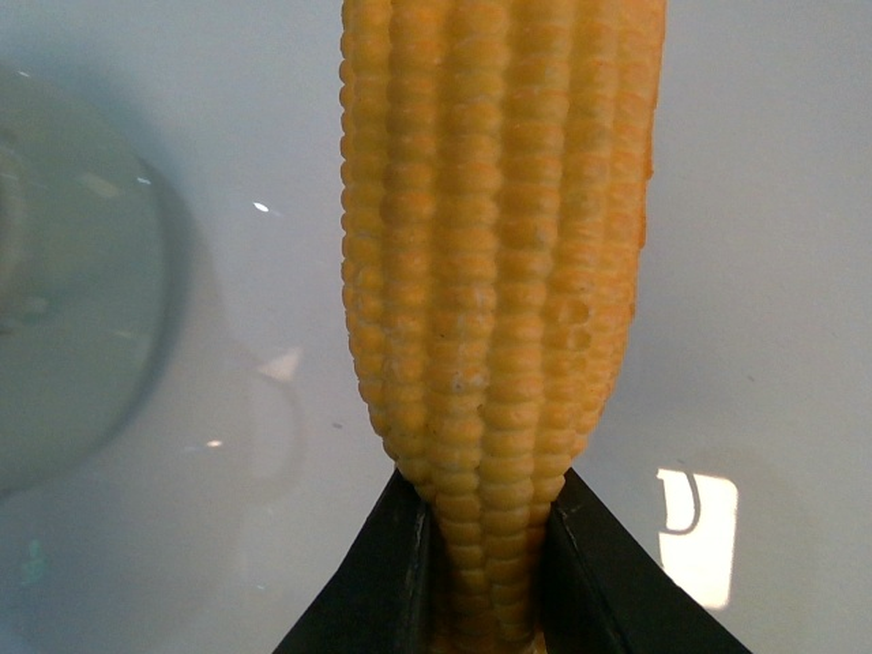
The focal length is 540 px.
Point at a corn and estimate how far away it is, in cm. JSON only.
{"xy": [497, 273], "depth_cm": 6.7}
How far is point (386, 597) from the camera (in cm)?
6.3
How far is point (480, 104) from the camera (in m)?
0.06
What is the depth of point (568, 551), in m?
0.07
